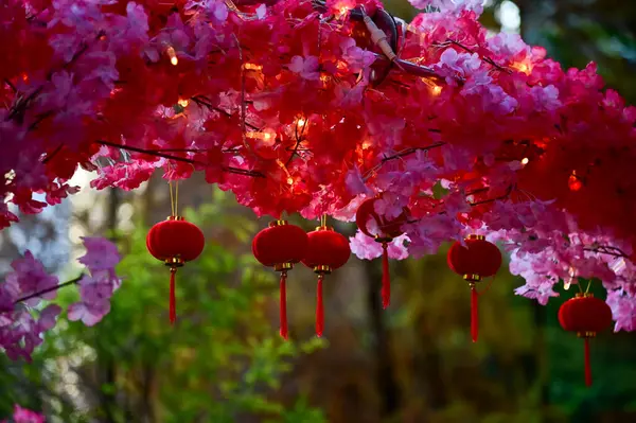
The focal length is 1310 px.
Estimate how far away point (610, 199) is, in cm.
147.8
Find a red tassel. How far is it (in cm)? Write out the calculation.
Location: (283, 304)
Edges: (283, 270), (284, 338)
Span in the image = sqrt((284 - 283)^2 + (338 - 270)^2) = 68 px
True span ≈ 7.6 cm
Distance from the camera = focal length * true span / span in the image = 1310 * 7.6 / 68 = 146.4 cm
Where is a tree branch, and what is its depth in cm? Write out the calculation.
Location: (180, 159)
Edges: (98, 142), (263, 176)
Span in the image = sqrt((263 - 98)^2 + (176 - 142)^2) = 168 px
True span ≈ 18.3 cm
Distance from the camera = focal length * true span / span in the image = 1310 * 18.3 / 168 = 142.7 cm
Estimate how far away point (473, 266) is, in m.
1.523
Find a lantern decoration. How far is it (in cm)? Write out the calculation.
Location: (324, 261)
Edges: (317, 335), (325, 217)
Span in the image = sqrt((325 - 317)^2 + (335 - 217)^2) = 118 px
True span ≈ 13.7 cm
Distance from the camera = focal length * true span / span in the image = 1310 * 13.7 / 118 = 152.1 cm
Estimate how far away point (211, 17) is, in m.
1.301
